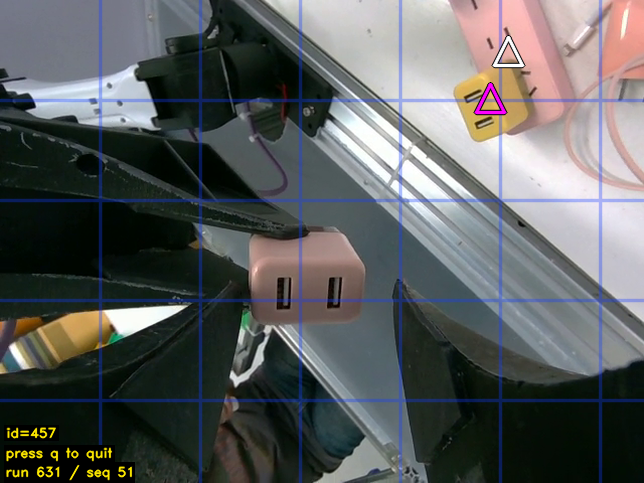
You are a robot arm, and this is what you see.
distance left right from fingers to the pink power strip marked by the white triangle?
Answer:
Maybe 12.3 centimeters to the right.
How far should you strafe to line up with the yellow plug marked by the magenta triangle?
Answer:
Maybe 10.2 centimeters to the right.
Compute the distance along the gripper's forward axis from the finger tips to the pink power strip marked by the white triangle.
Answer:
Something like 18.3 centimeters.
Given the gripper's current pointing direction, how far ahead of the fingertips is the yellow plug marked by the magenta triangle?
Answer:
13.9 centimeters in the pointing direction.
